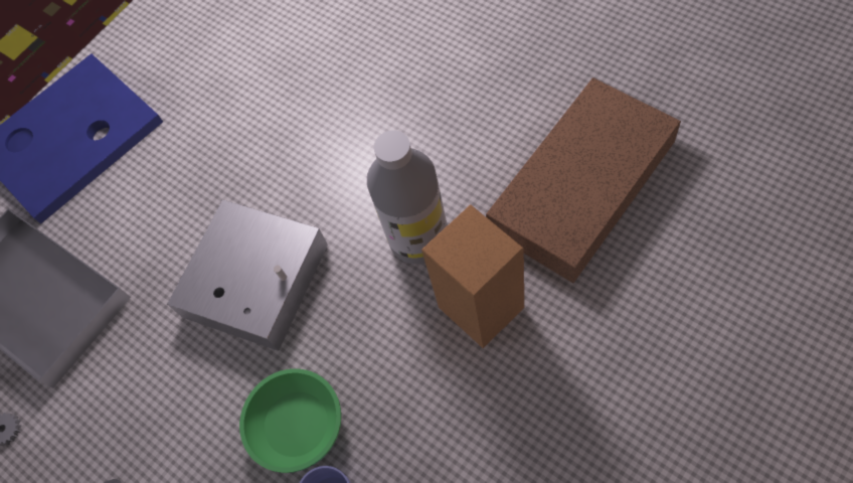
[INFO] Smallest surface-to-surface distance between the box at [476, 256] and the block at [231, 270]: 13.3 cm
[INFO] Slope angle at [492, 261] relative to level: 0 degrees
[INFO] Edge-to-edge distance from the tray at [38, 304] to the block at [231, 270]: 6.3 cm
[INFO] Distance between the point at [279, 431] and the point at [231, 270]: 16.1 cm
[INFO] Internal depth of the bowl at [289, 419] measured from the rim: 2.0 cm
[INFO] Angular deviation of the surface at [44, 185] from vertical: 90 degrees
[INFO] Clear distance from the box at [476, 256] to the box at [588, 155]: 3.7 cm
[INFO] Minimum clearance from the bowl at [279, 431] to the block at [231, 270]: 3.0 cm
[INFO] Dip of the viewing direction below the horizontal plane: 63 degrees
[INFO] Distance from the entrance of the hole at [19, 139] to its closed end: 0.5 cm
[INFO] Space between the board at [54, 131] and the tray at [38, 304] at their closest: 0.7 cm
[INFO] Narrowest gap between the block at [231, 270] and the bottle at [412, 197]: 6.3 cm
